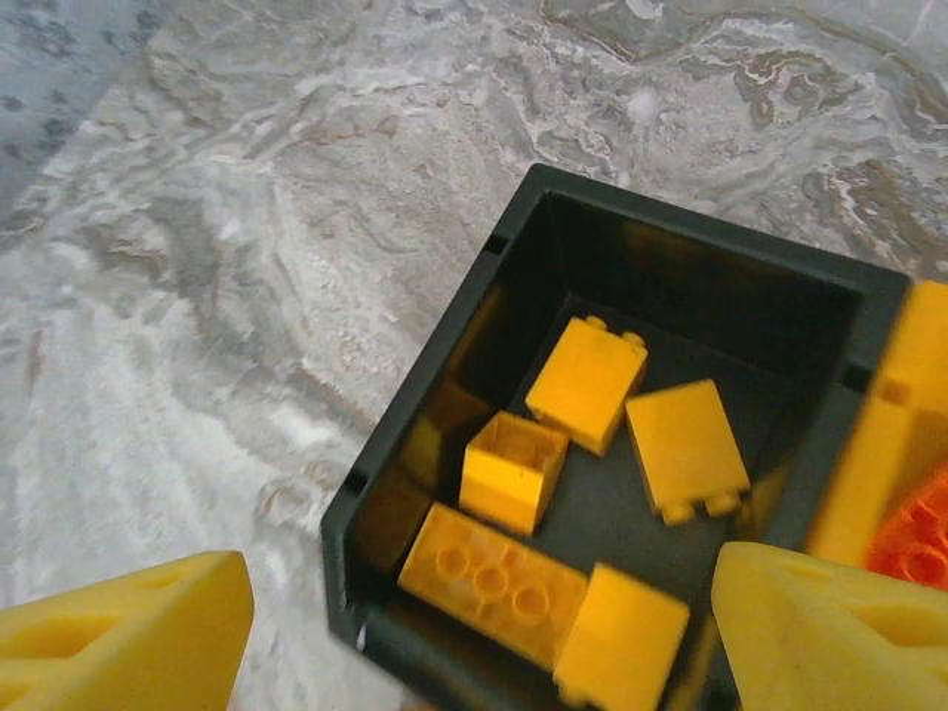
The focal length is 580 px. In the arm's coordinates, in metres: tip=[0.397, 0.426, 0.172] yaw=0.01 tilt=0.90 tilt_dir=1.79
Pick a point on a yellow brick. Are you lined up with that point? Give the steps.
Yellow brick: pixel (613, 665)
Spot straight below the gripper: (571, 597)
Gap right in the picture ~ 0.013 m
Gap up in the picture ~ -0.021 m
Picture right, in the arm's axes = (cos(yaw), sin(yaw)) = (cos(0.01), sin(0.01)) = (1.000, 0.010)
Picture up, in the arm's axes = (-sin(yaw), cos(yaw)) = (-0.010, 1.000)
Move = gap right * picture right + gap up * picture up = 0.013 * (1.000, 0.010) + (-0.021) * (-0.010, 1.000) = (0.013, -0.021) m
Target = tip + move = (0.397, 0.426) + (0.013, -0.021) = (0.410, 0.405) m
Length of the move = sqrt(0.013**2 + (-0.021)**2) = 0.025 m
Lined up (within 0.02 m)? 0.025 >= 0.02, so no
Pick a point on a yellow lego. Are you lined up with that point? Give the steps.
Yellow lego: pixel (594, 369)
Spot straight below the gripper: (571, 597)
Gap right in the picture ~ 0.017 m
Gap up in the picture ~ 0.078 m
Picture right, in the arm's axes = (cos(yaw), sin(yaw)) = (cos(0.01), sin(0.01)) = (1.000, 0.010)
Picture up, in the arm's axes = (-sin(yaw), cos(yaw)) = (-0.010, 1.000)
Move = gap right * picture right + gap up * picture up = 0.017 * (1.000, 0.010) + 0.078 * (-0.010, 1.000) = (0.016, 0.078) m
Target = tip + move = (0.397, 0.426) + (0.016, 0.078) = (0.413, 0.504) m
Length of the move = sqrt(0.016**2 + 0.078**2) = 0.080 m
Lined up (within 0.02 m)? 0.080 >= 0.02, so no
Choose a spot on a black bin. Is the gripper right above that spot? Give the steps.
Black bin: pixel (772, 317)
Spot straight below the gripper: (571, 597)
Gap right in the picture ~ 0.078 m
Gap up in the picture ~ 0.084 m
Picture right, in the arm's axes = (cos(yaw), sin(yaw)) = (cos(0.01), sin(0.01)) = (1.000, 0.010)
Picture up, in the arm's axes = (-sin(yaw), cos(yaw)) = (-0.010, 1.000)
Move = gap right * picture right + gap up * picture up = 0.078 * (1.000, 0.010) + 0.084 * (-0.010, 1.000) = (0.077, 0.085) m
Target = tip + move = (0.397, 0.426) + (0.077, 0.085) = (0.474, 0.511) m
Length of the move = sqrt(0.077**2 + 0.085**2) = 0.115 m
Lined up (within 0.02 m)? 0.115 >= 0.02, so no
